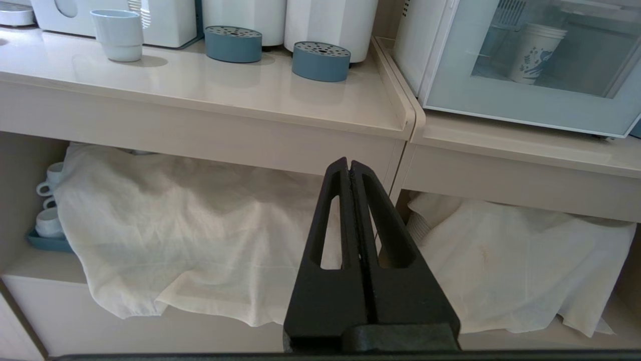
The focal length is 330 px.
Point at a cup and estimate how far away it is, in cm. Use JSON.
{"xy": [536, 52], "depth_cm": 61.0}
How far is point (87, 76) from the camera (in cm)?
50.5
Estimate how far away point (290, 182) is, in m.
0.814
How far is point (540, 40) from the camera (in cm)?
59.1
